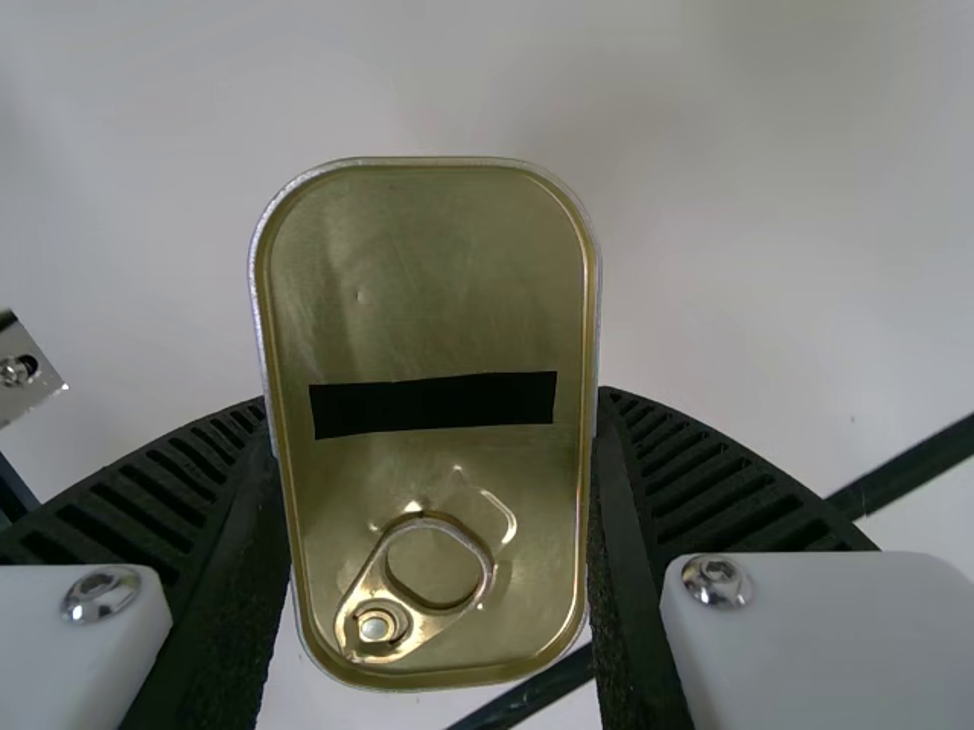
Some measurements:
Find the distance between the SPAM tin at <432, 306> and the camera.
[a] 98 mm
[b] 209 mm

a

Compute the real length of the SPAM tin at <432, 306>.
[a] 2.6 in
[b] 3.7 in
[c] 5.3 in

b

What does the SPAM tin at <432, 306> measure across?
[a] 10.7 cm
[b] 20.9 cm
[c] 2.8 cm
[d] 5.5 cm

d

